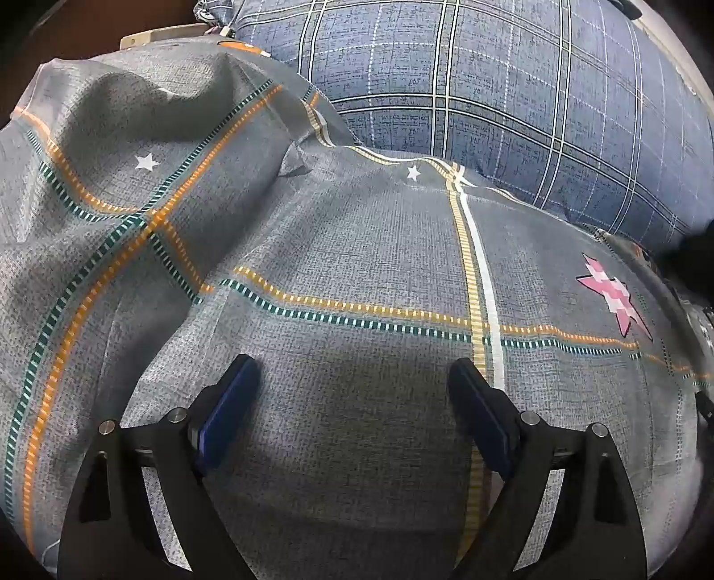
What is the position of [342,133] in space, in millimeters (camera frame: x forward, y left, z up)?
(279, 12, 183)

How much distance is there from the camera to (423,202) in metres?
0.217

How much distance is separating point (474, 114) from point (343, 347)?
300 mm

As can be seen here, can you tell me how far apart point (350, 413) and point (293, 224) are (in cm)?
11.9

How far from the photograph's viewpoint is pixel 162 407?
0.278ft

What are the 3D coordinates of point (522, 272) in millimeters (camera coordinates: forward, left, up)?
(172, -122, 14)

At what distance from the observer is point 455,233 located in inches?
7.62

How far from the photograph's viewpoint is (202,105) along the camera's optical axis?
131mm

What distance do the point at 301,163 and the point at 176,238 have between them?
0.495ft

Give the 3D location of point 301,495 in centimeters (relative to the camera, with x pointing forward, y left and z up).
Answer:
(8.0, 1.9, -7.5)

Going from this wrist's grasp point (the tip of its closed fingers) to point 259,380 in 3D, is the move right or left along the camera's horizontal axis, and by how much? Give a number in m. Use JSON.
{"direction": "left", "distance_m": 0.040}

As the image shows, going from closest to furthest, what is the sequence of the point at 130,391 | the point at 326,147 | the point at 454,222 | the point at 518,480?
the point at 518,480, the point at 130,391, the point at 454,222, the point at 326,147

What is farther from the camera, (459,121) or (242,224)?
(459,121)

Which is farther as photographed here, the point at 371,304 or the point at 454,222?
the point at 454,222

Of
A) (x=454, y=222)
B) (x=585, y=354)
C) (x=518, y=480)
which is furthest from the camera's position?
(x=454, y=222)

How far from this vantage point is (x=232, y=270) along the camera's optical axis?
0.145 metres

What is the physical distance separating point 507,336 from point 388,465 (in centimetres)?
9.4

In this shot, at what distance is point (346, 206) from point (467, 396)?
0.504 ft

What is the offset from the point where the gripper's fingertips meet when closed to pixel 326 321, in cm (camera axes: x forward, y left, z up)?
(0.1, 1.3, 2.1)

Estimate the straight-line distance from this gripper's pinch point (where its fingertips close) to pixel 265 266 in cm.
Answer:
7.0

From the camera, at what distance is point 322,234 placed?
174 millimetres

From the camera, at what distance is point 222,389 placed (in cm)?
8.4

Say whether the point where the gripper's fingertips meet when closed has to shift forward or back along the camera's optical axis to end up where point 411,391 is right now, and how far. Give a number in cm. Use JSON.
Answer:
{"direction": "back", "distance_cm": 1.9}

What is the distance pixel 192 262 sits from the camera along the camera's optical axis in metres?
0.127

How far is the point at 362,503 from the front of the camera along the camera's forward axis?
8.0 cm

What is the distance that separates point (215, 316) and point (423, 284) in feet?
0.370
